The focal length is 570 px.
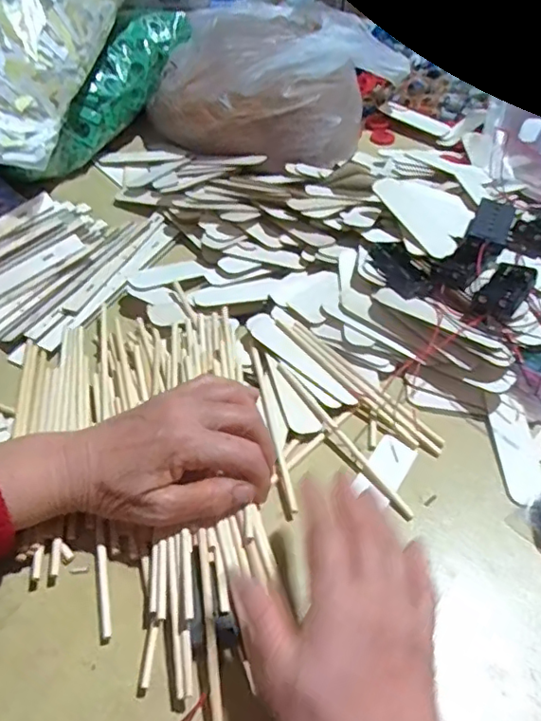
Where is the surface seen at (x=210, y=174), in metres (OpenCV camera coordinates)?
(-0.066, -0.206, 0.629)

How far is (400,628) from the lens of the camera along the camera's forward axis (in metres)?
0.280

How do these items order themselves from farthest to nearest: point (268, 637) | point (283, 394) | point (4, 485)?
point (283, 394) > point (4, 485) > point (268, 637)

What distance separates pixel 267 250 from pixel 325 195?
0.097 metres

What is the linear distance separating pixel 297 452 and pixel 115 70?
49.9 cm

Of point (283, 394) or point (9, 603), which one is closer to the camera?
point (9, 603)

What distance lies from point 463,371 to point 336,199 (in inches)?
9.14

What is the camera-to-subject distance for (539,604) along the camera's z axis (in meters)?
0.345

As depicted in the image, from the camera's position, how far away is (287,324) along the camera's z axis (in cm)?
46.6

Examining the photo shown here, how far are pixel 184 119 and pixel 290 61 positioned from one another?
0.439ft

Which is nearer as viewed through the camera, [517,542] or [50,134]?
[517,542]

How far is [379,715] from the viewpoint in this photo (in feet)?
0.816

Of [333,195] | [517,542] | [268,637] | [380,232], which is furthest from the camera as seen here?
[333,195]

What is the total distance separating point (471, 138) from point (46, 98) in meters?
0.495

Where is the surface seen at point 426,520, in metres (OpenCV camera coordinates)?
(0.105, 0.107, 0.380)

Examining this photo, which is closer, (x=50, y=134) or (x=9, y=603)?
(x=9, y=603)

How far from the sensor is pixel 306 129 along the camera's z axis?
2.095ft

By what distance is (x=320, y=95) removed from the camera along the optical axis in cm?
63.0

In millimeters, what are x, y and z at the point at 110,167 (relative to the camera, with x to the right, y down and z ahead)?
(-189, -228, 671)

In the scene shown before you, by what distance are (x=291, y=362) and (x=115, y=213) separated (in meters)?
0.302

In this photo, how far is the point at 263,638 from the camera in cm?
27.3

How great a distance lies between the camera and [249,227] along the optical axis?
562 millimetres

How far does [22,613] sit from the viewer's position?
33.2 centimetres
